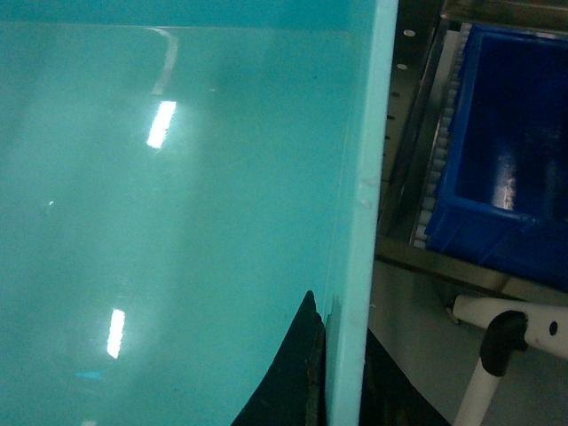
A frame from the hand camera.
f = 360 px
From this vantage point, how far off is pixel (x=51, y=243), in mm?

173 mm.

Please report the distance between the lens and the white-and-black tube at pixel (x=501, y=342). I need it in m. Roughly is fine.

0.55 m.

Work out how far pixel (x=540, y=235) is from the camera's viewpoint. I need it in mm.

558 mm.

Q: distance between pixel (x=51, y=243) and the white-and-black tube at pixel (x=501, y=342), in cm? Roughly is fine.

61 cm.

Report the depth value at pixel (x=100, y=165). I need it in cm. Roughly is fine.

18 cm.

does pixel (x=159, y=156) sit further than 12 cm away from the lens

Yes.

